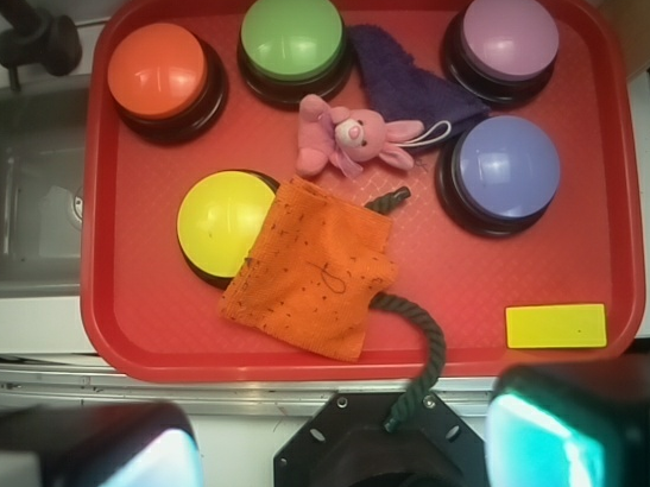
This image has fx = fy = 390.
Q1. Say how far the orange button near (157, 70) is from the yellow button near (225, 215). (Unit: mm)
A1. They're about 114 mm apart.

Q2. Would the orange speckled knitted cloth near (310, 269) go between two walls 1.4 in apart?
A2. no

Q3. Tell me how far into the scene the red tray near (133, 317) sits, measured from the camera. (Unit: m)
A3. Somewhere near 0.281 m.

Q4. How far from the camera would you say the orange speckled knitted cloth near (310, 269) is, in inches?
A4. Maybe 10.1 in.

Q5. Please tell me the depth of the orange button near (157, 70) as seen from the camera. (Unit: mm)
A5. Maybe 257 mm.

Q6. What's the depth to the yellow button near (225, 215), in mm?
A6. The depth is 251 mm.

